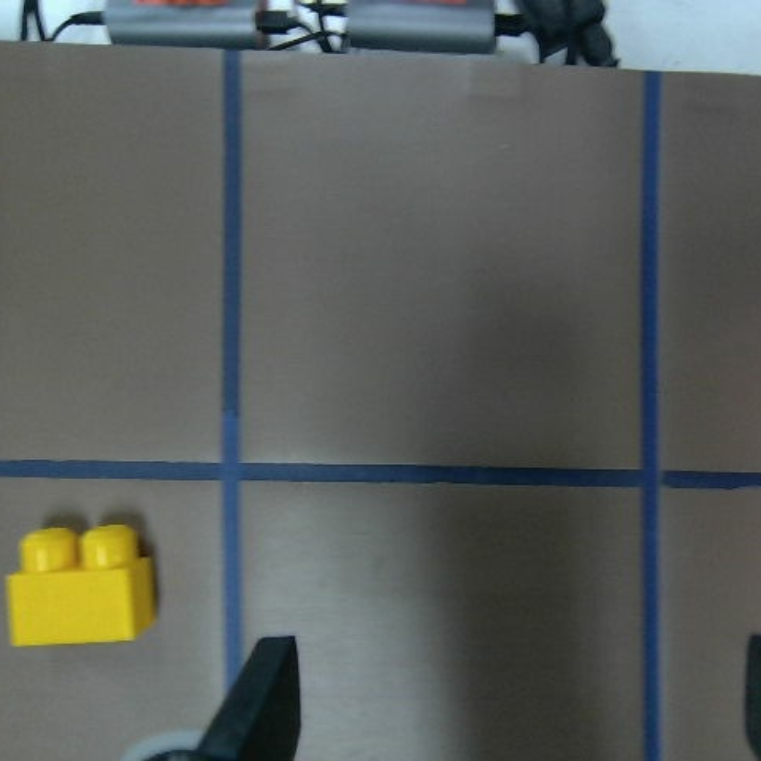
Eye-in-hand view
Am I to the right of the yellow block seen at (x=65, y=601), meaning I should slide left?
yes
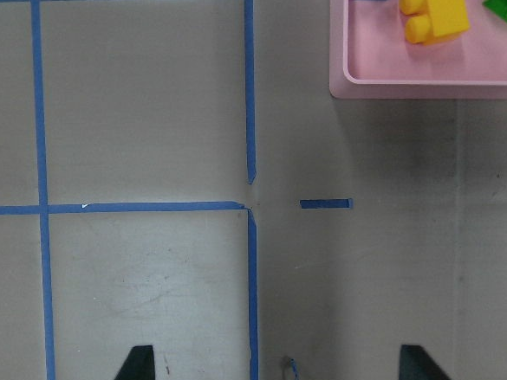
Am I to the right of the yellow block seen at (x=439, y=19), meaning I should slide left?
no
